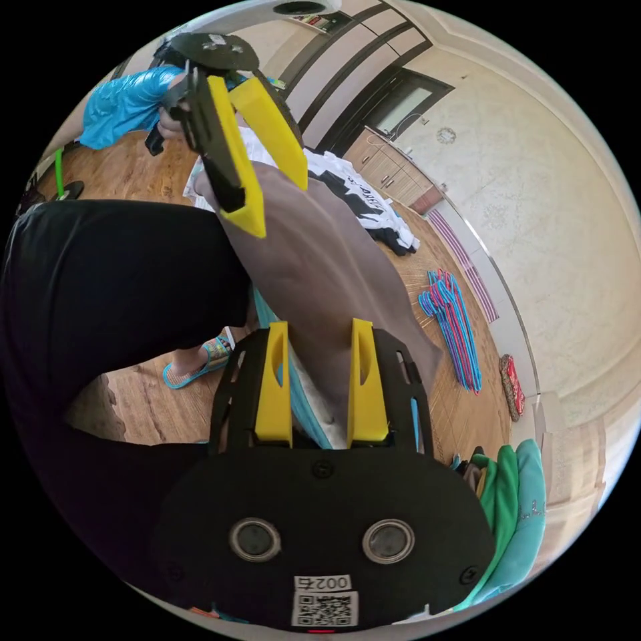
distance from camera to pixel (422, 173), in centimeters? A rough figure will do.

About 128 cm

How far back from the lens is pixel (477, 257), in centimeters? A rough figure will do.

About 145 cm

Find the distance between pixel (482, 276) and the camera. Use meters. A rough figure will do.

About 1.46 m

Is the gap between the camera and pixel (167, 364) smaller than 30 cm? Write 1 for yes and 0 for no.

0

